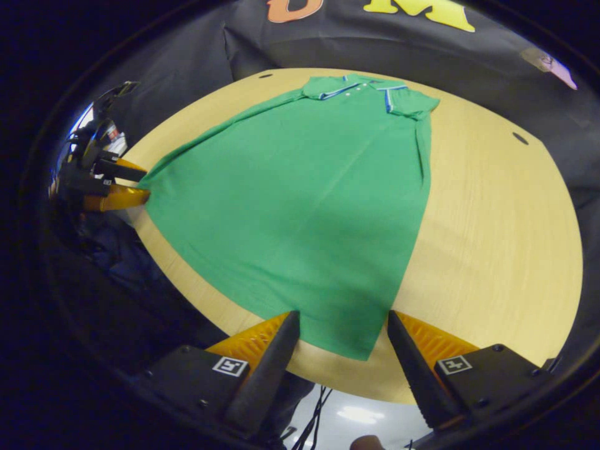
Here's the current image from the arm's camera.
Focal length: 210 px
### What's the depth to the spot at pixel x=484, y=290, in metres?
0.111

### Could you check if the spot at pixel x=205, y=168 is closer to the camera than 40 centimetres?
yes

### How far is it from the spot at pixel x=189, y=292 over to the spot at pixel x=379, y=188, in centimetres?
22.4

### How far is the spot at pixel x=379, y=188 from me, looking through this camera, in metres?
0.187

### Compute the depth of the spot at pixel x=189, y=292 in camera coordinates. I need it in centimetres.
16.7

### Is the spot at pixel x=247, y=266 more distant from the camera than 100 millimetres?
yes

